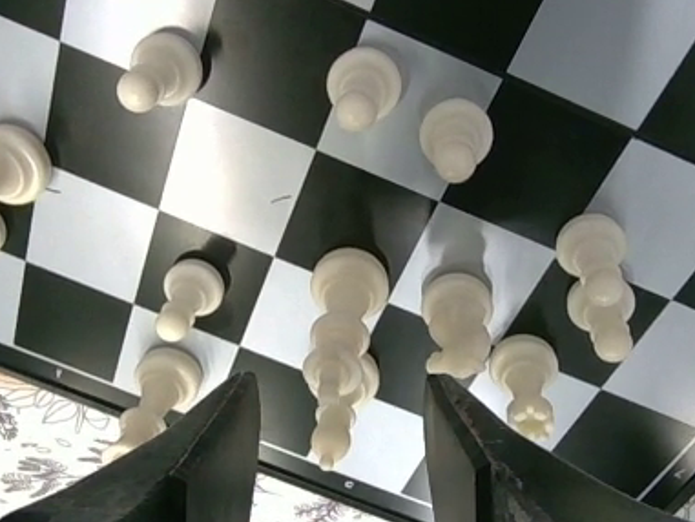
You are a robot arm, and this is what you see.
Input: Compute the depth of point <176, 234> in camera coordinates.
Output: 18.5 centimetres
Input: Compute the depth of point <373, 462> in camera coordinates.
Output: 21.6 centimetres
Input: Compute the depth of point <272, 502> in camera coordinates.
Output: 25.5 centimetres
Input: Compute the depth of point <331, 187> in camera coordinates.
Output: 17.3 centimetres
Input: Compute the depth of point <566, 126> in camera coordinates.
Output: 15.9 centimetres
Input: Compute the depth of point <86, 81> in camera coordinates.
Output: 16.8 centimetres
